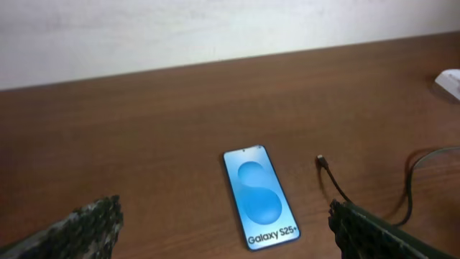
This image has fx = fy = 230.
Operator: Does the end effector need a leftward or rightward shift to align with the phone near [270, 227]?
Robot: Right.
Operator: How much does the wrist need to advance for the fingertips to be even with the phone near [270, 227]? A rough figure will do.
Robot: 16 centimeters.
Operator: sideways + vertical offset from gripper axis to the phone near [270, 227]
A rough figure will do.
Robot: Right: 6 centimeters, then down: 19 centimeters.
